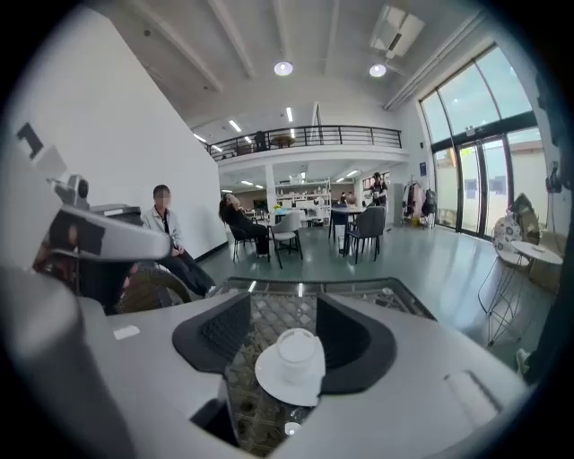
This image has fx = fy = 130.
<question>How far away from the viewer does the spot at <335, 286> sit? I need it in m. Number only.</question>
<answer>0.38</answer>
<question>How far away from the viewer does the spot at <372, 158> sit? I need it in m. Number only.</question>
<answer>3.79</answer>
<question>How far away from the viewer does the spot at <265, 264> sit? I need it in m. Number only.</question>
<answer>2.06</answer>
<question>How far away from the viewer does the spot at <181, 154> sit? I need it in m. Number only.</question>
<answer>1.76</answer>
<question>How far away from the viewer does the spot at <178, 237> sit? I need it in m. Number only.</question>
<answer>1.26</answer>
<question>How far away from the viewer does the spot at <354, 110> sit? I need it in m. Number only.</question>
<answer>3.67</answer>
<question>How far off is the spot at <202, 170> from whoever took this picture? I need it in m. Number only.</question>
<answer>2.35</answer>
